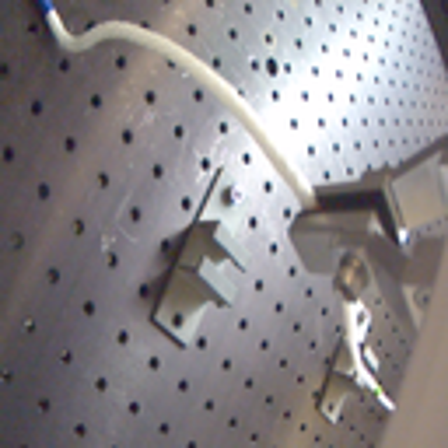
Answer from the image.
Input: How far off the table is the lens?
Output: The camera is at 205 millimetres.
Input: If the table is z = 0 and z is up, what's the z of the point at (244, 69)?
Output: Its height is 0 millimetres.
